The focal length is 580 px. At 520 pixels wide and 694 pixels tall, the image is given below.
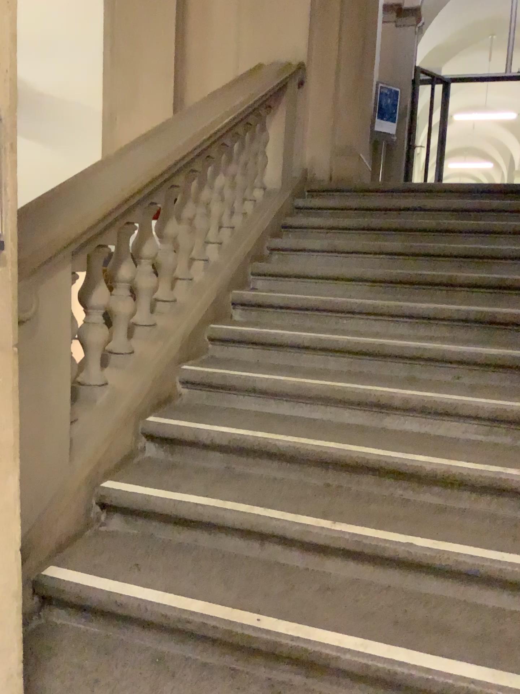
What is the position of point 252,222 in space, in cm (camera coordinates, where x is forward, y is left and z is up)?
(371, 6, 79)

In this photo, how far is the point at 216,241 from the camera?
326cm

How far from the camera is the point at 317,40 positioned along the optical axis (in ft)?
14.6

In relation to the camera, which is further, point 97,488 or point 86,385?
point 86,385

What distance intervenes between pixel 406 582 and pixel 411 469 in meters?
0.40

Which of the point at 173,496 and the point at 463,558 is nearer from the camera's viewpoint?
the point at 463,558

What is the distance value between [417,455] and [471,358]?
684mm

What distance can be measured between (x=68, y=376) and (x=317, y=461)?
3.08 ft

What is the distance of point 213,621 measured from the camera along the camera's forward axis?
1.58 m

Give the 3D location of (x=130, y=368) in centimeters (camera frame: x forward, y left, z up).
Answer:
(239, 54, -10)

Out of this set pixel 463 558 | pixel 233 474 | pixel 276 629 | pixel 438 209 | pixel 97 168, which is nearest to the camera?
pixel 276 629

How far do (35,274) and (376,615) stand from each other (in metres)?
1.39

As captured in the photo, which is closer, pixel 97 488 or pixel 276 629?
pixel 276 629

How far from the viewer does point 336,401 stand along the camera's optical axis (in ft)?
8.03

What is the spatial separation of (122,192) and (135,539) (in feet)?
4.04

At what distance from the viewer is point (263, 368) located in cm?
263

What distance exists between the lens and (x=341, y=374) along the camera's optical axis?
2.54m

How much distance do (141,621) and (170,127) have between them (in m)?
2.22

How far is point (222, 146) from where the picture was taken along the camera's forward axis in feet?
10.4

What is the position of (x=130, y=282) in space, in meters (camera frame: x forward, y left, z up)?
(2.45, 0.56, 0.27)

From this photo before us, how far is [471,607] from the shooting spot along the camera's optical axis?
1.66m

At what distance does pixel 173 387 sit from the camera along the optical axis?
2578mm

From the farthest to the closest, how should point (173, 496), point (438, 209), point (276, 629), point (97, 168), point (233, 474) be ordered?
point (438, 209) > point (97, 168) > point (233, 474) > point (173, 496) > point (276, 629)
